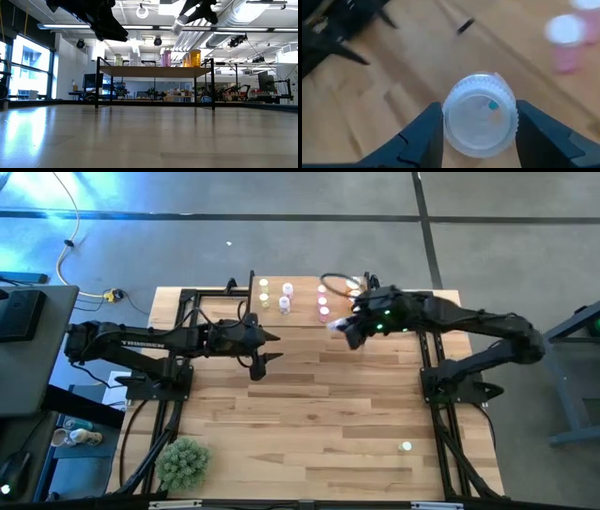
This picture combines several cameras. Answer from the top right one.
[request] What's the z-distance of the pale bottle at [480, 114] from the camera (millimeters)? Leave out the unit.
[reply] 103
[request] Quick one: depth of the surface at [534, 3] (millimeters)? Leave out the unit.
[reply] 285
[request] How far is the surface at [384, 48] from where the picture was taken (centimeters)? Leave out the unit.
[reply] 56.4
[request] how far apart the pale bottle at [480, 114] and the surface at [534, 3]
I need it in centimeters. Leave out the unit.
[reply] 22.8
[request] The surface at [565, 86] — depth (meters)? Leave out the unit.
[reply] 0.232
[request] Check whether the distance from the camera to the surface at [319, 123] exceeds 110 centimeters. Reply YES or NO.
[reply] NO
